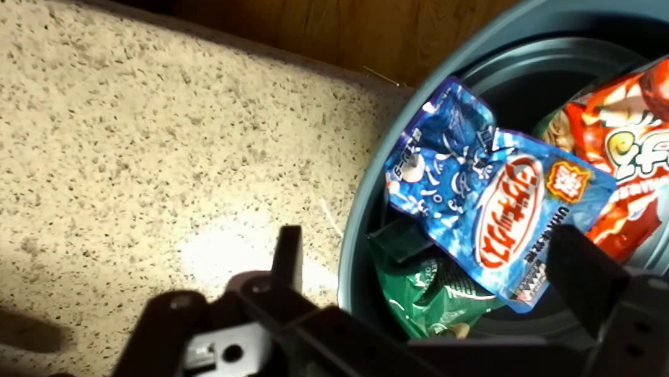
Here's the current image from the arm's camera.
How far does point [510, 81] lie from the point of view of this shot?
A. 6 centimetres B. 59 centimetres C. 13 centimetres D. 27 centimetres

D

How far does point [518, 201] lie from the point of view of this shot?
A. 38 centimetres B. 24 centimetres C. 61 centimetres D. 96 centimetres

B

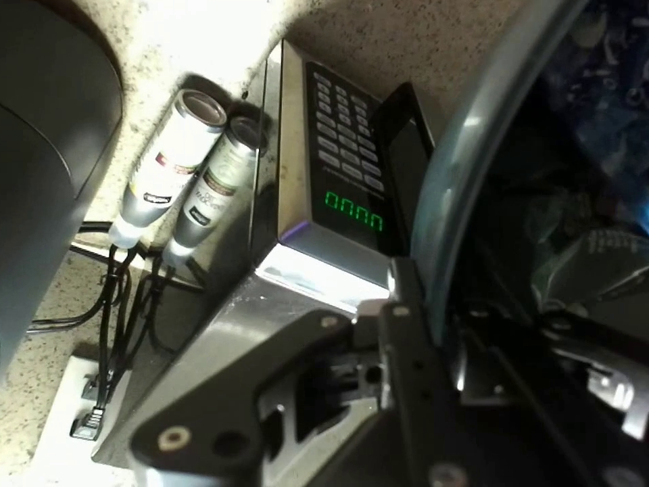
How far does point [19, 51] lie from the point of view of this shot?
A. 21 centimetres B. 36 centimetres C. 110 centimetres D. 63 centimetres

B

How far does point [50, 364] lie from the point of view of this shot?
A. 52 centimetres B. 90 centimetres

A

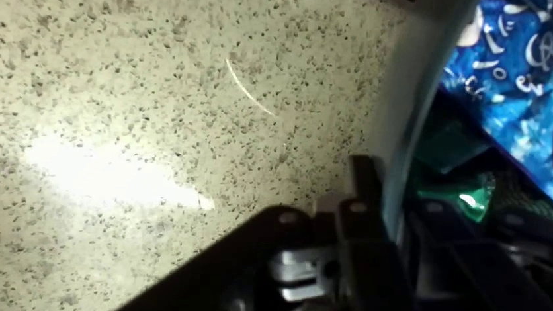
How far does point [104, 220] lie from the point of view of this shot?
A. 55 centimetres B. 33 centimetres

B

How far does point [96, 255] lie from the point of view of this shot?
A. 88 centimetres B. 34 centimetres C. 22 centimetres D. 55 centimetres

B

